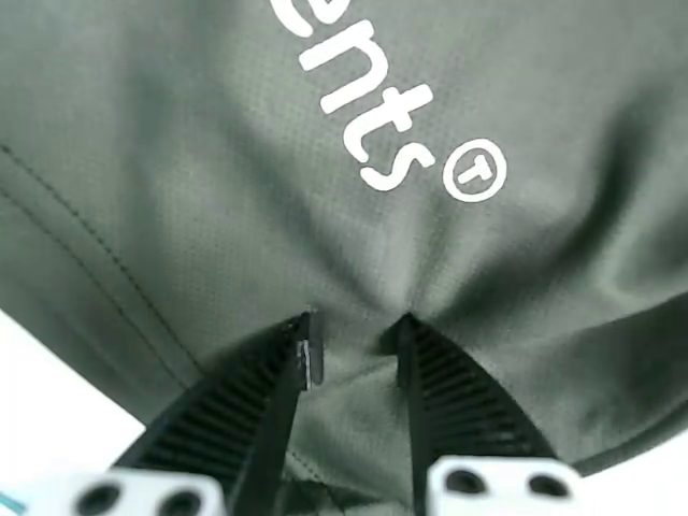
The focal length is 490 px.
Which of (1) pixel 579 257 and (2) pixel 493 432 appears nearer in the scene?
(2) pixel 493 432

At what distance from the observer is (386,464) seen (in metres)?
0.14

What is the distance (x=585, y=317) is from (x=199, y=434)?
0.10 metres

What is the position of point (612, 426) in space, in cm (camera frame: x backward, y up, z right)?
(-13.8, -4.9, 7.8)

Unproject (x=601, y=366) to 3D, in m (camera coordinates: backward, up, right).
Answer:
(-0.133, -0.031, 0.072)

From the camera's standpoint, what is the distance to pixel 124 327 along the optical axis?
116 mm

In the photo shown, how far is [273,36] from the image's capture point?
0.09 metres

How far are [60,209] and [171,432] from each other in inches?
2.09

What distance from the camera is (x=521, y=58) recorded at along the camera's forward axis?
0.10 meters

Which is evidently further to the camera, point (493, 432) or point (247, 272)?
point (247, 272)

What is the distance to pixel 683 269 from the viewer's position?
0.12m

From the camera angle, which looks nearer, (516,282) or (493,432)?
(493,432)

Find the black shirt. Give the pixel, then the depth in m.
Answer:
(344, 161), 0.103 m

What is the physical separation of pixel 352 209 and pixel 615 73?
0.06 metres

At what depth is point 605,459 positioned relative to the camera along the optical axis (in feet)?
0.46

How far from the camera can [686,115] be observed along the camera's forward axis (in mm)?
102

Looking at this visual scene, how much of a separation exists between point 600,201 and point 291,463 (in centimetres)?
10.5

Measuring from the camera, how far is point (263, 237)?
0.364ft
